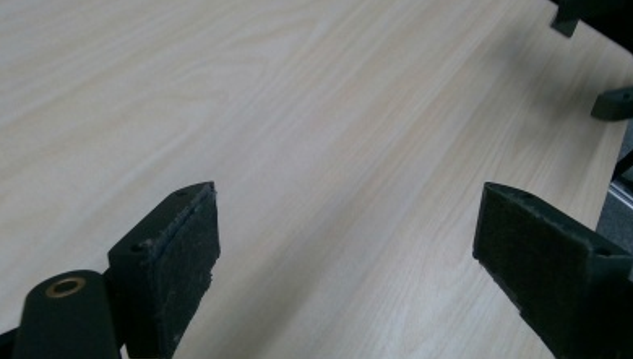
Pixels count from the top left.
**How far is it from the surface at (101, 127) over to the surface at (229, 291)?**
11.1cm

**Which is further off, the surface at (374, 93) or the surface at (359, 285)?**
The surface at (374, 93)

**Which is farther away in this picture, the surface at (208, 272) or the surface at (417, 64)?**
The surface at (417, 64)

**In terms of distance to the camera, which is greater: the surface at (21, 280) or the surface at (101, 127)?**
The surface at (101, 127)

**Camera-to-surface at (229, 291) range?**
16.3cm

